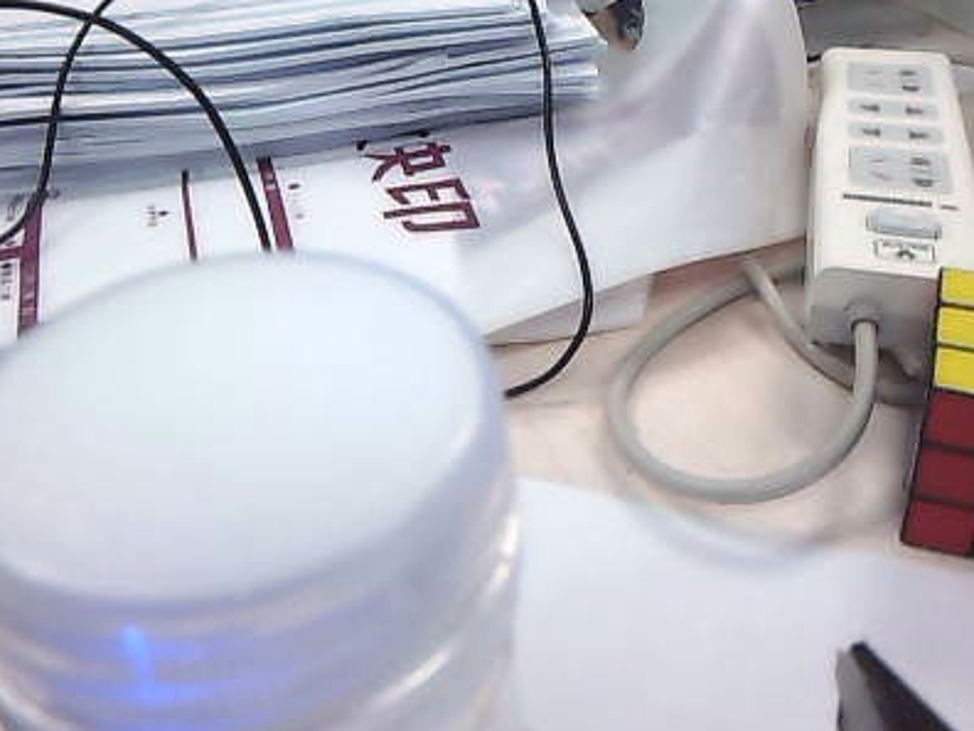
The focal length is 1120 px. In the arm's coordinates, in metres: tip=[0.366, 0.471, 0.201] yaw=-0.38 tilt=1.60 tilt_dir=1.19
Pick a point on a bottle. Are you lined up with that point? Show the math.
Bottle: at (229, 508)
Spot straight below the gripper: (399, 658)
Error right in the picture ≈ -0.007 m
Error up in the picture ≈ -0.012 m (measured in the arm's xy plane; from this camera angle, the point appears above the landing spot)
Picture right, in the arm's axes = (cos(yaw), sin(yaw)) = (cos(-0.38), sin(-0.38)) = (0.929, -0.371)
Picture up, in the arm's axes = (-sin(yaw), cos(yaw)) = (0.371, 0.929)
Move = error right × picture right + error up × picture up = -0.007 × (0.929, -0.371) + (-0.012) × (0.371, 0.929) = (-0.011, -0.009) m
New position = tip + move = (0.366, 0.471) + (-0.011, -0.009) = (0.355, 0.462) m
Distance to move = √((-0.011)² + (-0.009)²) = 0.014 m
Lined up (within 0.02 m)? 0.014 < 0.02, so yes
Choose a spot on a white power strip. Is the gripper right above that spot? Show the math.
White power strip: at (896, 203)
Spot straight below the gripper: (399, 658)
Error right in the picture ≈ 0.135 m
Error up in the picture ≈ 0.277 m
Picture right, in the arm's axes = (cos(yaw), sin(yaw)) = (cos(-0.38), sin(-0.38)) = (0.929, -0.371)
Picture up, in the arm's axes = (-sin(yaw), cos(yaw)) = (0.371, 0.929)
Move = error right × picture right + error up × picture up = 0.135 × (0.929, -0.371) + 0.277 × (0.371, 0.929) = (0.228, 0.207) m
New position = tip + move = (0.366, 0.471) + (0.228, 0.207) = (0.594, 0.678) m
Distance to move = √(0.228² + 0.207²) = 0.308 m
Lined up (within 0.02 m)? 0.308 ≥ 0.02, so no
